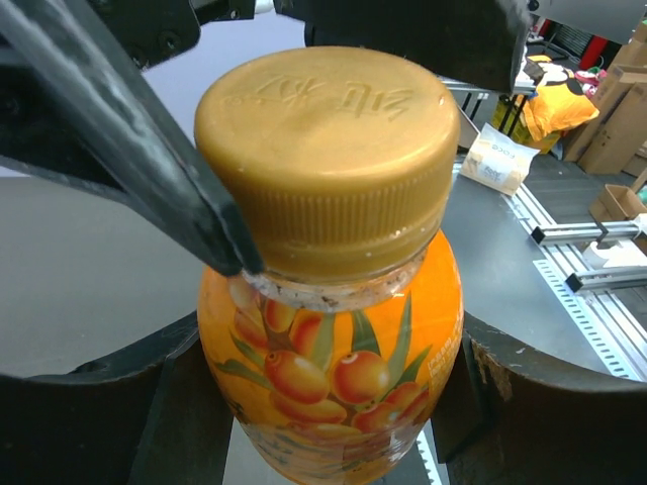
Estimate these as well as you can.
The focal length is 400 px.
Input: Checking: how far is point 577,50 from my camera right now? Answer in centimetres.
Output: ~402.5 centimetres
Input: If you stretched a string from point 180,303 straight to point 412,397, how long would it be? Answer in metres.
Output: ~0.568 metres
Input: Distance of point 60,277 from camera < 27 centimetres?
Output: no
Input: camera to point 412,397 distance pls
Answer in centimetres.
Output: ~8.5 centimetres
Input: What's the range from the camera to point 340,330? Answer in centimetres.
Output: ~7.4 centimetres
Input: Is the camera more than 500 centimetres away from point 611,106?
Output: no
